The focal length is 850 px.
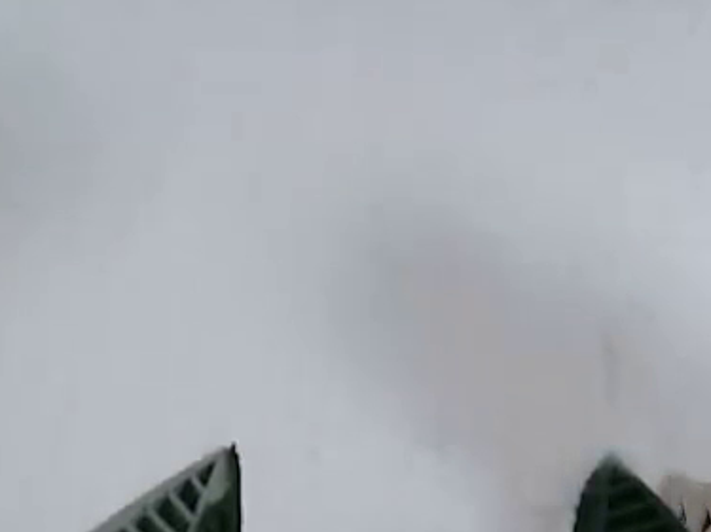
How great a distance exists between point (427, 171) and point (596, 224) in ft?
0.229

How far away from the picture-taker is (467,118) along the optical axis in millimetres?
355

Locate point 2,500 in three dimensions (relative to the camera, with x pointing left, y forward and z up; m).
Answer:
(0.124, 0.289, -0.082)

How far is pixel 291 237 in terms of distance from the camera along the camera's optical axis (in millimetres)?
330

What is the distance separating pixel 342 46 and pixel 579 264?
0.129m

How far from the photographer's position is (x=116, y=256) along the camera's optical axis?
0.319m

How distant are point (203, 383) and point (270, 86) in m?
0.123

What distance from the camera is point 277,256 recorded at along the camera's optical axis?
0.328 meters

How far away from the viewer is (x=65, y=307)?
0.310 metres

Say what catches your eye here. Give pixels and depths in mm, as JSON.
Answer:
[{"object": "table", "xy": [162, 154], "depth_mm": 332}]

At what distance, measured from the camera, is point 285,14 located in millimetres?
357

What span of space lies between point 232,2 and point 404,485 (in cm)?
20.4

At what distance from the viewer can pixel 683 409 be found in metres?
0.333

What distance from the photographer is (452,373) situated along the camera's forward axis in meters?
0.324

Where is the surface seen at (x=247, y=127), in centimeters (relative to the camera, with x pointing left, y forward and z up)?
(4.3, 34.1, 5.5)
